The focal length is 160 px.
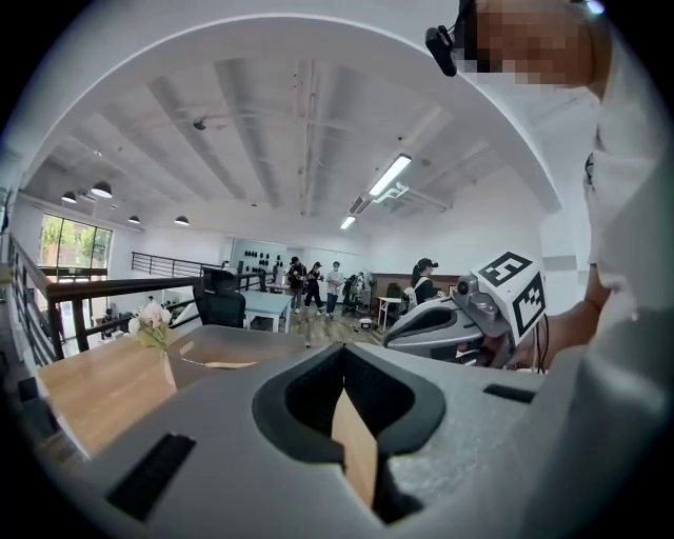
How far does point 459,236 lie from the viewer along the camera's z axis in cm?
249.8

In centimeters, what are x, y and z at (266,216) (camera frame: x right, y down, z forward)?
(-262.3, -187.6, 542.4)

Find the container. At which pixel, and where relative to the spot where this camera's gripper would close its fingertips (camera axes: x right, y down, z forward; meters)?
(237,346), offset (-0.366, 0.230, 0.365)

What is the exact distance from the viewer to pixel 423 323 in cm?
19.2

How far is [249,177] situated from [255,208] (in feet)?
5.28

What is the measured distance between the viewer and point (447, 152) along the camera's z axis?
1.82 metres

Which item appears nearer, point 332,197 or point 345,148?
point 345,148

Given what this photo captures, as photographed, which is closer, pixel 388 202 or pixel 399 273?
pixel 388 202

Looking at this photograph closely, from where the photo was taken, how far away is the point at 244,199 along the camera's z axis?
207.90 inches

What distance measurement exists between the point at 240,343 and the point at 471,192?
3.66 metres

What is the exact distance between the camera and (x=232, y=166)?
3386mm

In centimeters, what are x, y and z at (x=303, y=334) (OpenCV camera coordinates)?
(-64.7, 126.3, 282.3)

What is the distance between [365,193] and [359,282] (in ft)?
9.33

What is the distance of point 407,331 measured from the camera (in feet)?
0.61

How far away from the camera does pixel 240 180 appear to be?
160.87 inches

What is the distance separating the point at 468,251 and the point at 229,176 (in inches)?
244.90

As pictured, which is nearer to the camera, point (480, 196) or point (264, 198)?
point (480, 196)

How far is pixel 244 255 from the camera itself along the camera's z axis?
5.38m
